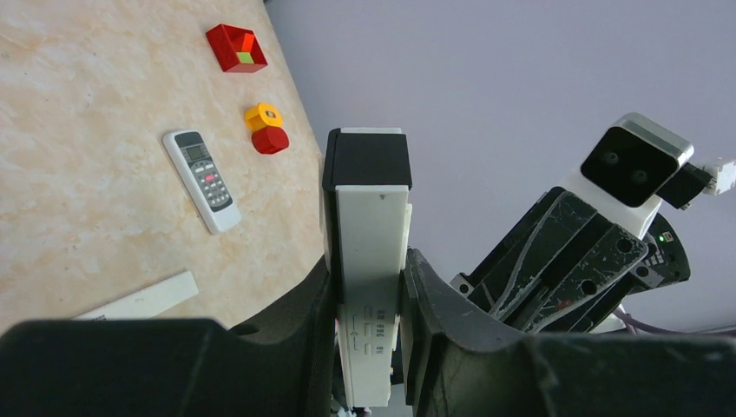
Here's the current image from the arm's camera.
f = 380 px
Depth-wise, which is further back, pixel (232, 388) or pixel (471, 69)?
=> pixel (471, 69)
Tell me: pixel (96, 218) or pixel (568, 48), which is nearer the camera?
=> pixel (96, 218)
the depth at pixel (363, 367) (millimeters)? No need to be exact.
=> 153
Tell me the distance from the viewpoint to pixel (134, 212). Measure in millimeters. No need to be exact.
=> 380
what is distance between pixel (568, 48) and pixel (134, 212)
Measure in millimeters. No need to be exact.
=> 777
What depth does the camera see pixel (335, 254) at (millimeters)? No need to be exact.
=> 107
